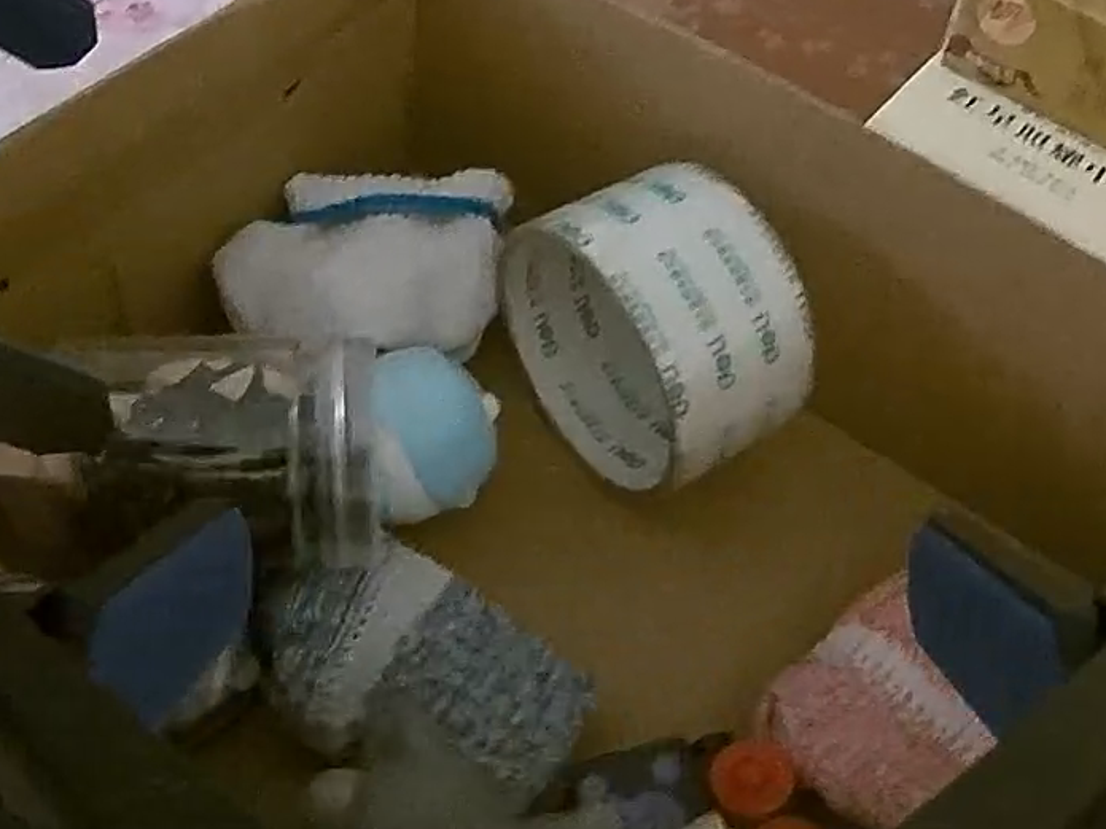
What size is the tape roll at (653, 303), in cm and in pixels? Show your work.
Real span ≈ 7.5 cm
Opposite edges: (603, 193), (723, 460)
Apparent span = √((723 - 603)² + (460 - 193)²) = 293 px
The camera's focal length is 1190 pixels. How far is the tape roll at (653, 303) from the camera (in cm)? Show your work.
Distance = focal length · real span / apparent span = 1190 · 7.5 / 293 = 30.5 cm
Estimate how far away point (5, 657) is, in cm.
7.8
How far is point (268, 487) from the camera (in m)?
0.242
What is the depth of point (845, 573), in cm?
32.5
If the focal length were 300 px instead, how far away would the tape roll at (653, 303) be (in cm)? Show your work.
Distance = focal length · real span / apparent span = 300 · 7.5 / 293 = 7.7 cm
